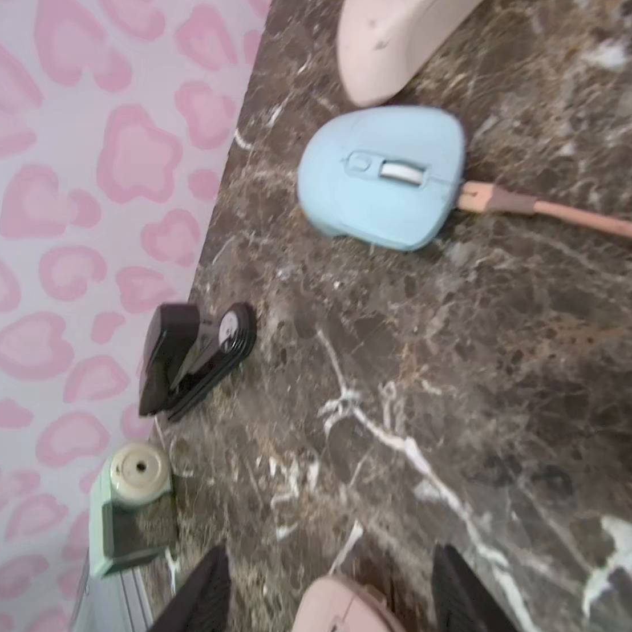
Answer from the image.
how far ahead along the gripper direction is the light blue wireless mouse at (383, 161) 11.5 centimetres
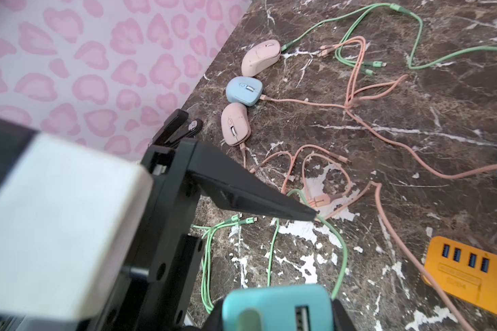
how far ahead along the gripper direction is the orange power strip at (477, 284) 8.6 centimetres
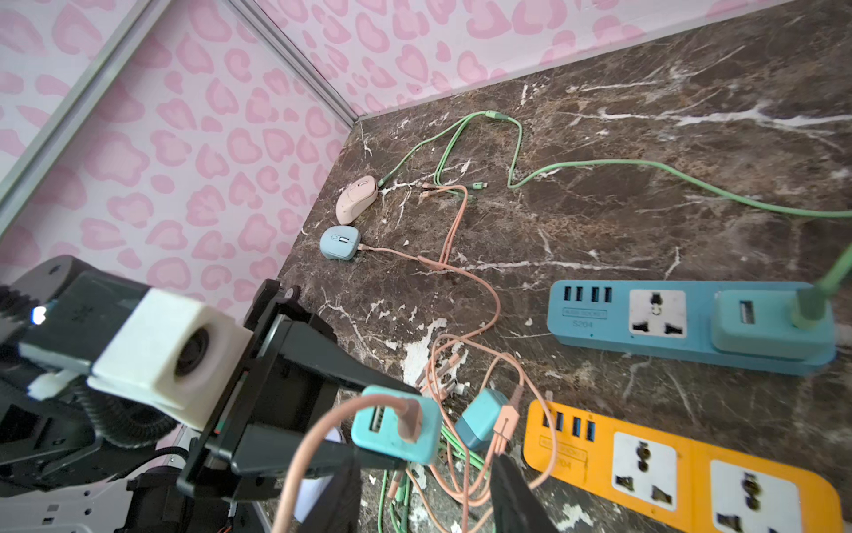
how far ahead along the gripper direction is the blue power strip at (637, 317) 13.0 centimetres
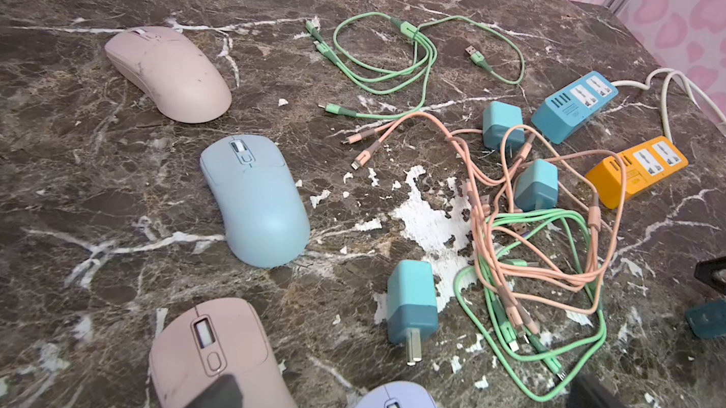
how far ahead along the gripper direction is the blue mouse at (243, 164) 17.4 centimetres
